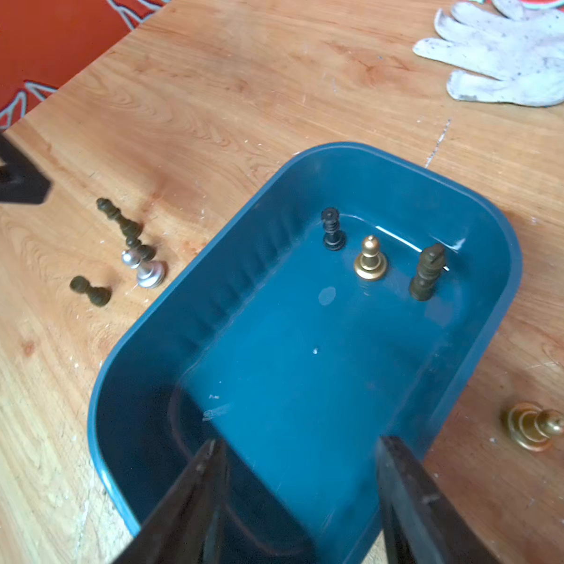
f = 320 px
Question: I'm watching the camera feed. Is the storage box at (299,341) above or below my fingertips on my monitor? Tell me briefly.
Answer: The storage box at (299,341) appears above the fingertips in the shot.

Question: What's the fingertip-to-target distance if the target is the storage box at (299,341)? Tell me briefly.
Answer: roughly 0.144 m

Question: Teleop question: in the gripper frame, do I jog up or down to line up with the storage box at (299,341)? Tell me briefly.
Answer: It's down in the gripper's frame.

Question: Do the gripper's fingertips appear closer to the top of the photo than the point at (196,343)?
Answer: No.

